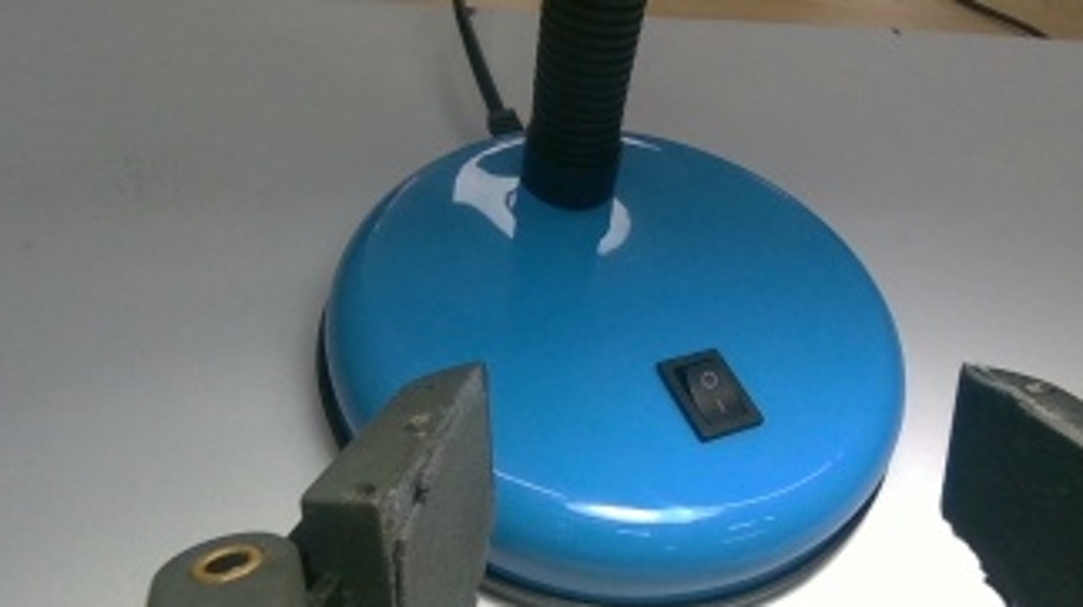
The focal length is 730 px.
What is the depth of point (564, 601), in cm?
14.0
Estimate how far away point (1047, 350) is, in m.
0.22
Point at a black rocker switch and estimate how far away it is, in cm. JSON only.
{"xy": [712, 400], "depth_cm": 15.0}
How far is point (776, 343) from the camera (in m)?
0.17
